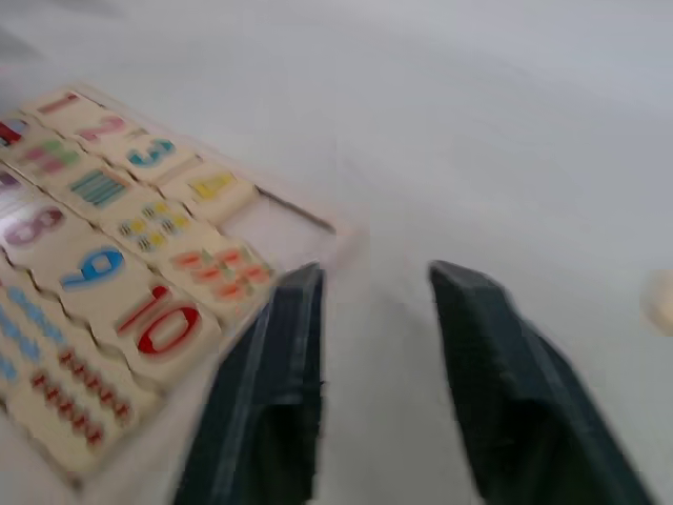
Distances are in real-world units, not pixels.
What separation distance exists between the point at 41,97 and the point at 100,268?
14.5cm

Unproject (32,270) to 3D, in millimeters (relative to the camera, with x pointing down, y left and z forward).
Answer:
(7, 110, 146)

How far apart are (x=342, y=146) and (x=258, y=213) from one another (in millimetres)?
61

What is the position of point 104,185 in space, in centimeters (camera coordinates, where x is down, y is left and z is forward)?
(-2.9, 10.0, 17.7)

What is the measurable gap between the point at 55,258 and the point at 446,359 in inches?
5.62

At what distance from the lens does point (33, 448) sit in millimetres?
109

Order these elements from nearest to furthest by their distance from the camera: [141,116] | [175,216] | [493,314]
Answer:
[493,314] < [175,216] < [141,116]

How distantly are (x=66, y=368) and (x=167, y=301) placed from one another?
3.4 centimetres

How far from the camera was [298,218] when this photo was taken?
171 mm

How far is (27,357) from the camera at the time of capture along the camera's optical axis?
0.411ft

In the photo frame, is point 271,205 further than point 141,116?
No

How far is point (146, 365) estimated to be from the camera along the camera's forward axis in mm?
124

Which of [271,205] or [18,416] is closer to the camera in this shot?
[18,416]

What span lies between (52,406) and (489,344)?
0.120m

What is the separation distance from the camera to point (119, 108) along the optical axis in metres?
0.222

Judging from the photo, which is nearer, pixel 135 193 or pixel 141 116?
pixel 135 193

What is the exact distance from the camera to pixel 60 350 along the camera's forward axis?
0.416 ft

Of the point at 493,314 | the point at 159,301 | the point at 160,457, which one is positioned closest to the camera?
the point at 493,314

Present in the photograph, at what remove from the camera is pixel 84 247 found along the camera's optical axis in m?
0.154

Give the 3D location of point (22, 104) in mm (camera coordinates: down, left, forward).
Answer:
(-83, 176, 228)

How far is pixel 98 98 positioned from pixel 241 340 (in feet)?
0.732

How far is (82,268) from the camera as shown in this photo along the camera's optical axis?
147mm

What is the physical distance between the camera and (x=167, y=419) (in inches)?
4.57
